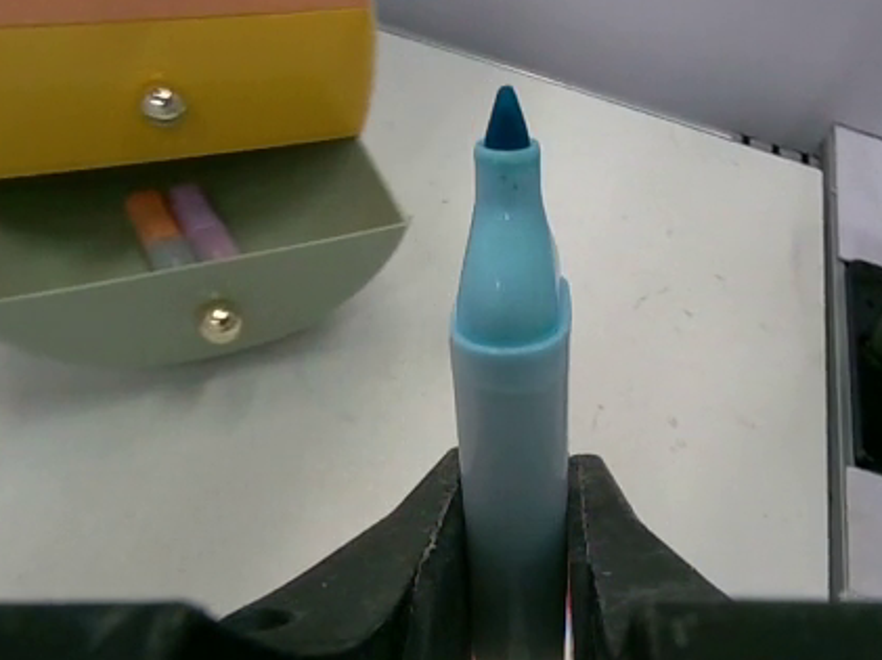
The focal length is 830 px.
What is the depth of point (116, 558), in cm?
40.0
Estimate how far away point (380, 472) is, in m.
0.46
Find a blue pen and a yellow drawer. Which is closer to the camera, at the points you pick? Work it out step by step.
Blue pen: at (514, 302), depth ≈ 9.7 cm
Yellow drawer: at (1, 103), depth ≈ 37.6 cm
Comparison: 9.7 < 37.6
Answer: blue pen
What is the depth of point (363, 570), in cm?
9.0
